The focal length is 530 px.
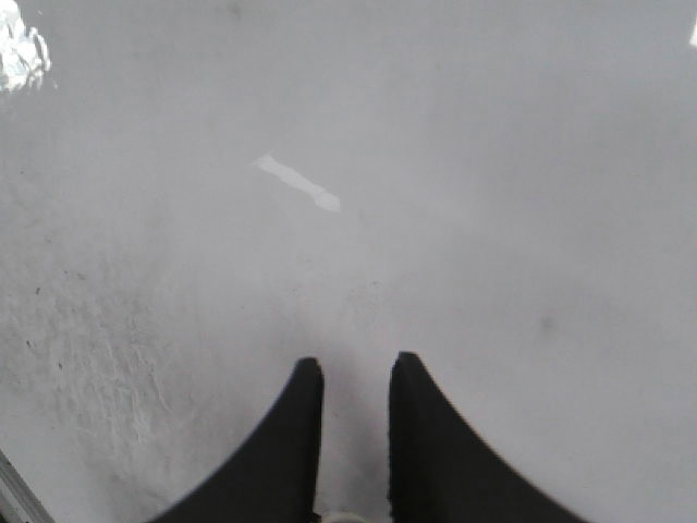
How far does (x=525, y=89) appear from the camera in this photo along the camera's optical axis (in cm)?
17.1

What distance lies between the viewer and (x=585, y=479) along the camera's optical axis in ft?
0.521

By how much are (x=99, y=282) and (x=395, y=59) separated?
0.170m

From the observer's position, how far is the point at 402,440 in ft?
0.318

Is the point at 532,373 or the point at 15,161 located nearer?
the point at 532,373

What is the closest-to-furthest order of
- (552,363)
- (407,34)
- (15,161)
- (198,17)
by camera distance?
(552,363), (407,34), (198,17), (15,161)

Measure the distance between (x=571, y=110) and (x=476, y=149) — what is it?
0.030m

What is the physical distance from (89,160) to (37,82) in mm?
60

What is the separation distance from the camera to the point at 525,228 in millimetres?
169

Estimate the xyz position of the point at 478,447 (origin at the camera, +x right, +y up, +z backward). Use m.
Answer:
(0.019, -0.030, -0.082)

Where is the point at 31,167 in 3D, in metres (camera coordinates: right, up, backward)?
(-0.166, 0.043, -0.278)

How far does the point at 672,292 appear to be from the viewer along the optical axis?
0.151 meters

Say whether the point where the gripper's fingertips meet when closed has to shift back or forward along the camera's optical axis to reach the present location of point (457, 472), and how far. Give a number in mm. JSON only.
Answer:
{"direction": "back", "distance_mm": 42}

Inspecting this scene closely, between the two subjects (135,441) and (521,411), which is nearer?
(521,411)

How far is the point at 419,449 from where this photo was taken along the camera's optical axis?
8.3 cm

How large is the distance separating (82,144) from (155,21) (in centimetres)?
7.0

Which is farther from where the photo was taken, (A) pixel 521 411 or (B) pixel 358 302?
(B) pixel 358 302

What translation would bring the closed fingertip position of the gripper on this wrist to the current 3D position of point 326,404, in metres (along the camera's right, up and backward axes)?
(-0.011, -0.026, -0.081)

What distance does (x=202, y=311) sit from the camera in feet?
0.739

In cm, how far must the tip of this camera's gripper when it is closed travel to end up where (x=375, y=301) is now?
7.5

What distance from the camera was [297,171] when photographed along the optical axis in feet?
0.680

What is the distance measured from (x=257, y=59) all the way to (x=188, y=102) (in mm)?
38

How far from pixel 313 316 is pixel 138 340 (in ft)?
0.298

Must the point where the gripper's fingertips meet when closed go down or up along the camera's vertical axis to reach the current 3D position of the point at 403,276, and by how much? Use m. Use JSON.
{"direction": "up", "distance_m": 0.023}

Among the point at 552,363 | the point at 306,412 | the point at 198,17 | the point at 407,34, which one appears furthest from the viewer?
the point at 198,17

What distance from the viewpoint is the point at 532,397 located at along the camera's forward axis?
0.546 ft

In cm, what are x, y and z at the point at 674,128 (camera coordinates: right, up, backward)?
(9.1, 3.5, -15.3)
